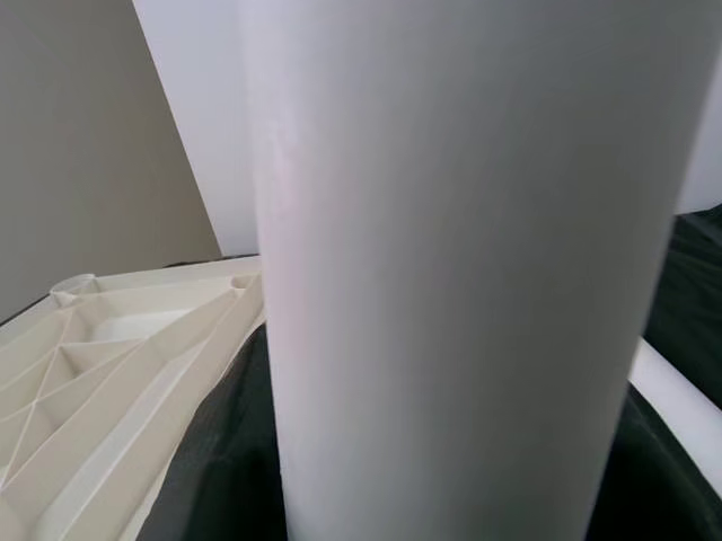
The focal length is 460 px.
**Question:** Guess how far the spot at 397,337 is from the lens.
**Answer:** 50 mm

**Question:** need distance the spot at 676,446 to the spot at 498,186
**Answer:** 51 mm

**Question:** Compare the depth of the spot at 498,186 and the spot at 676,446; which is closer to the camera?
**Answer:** the spot at 498,186

